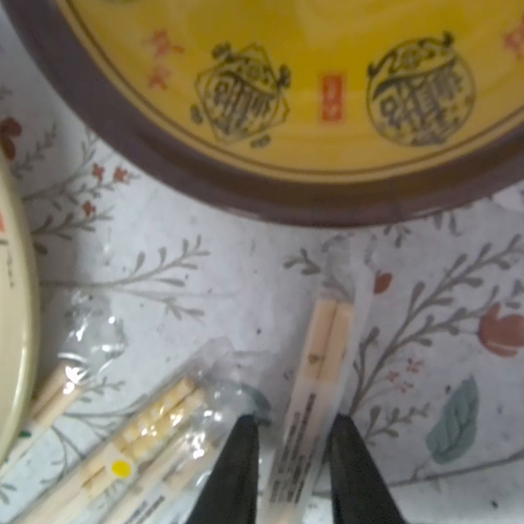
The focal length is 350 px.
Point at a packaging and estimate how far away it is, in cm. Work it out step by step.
Position in the image: (345, 295)
Edge pixels: (292, 392), (339, 405)
Size in the image = √((339 − 292)² + (405 − 392)²) = 49 px
Physical size ≈ 1.3 cm
Distance = focal length × physical size / size in the image = 350 × 1.3 / 49 = 9.3 cm
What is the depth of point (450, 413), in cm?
9.3
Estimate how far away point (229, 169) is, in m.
0.08
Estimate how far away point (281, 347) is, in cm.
9.6
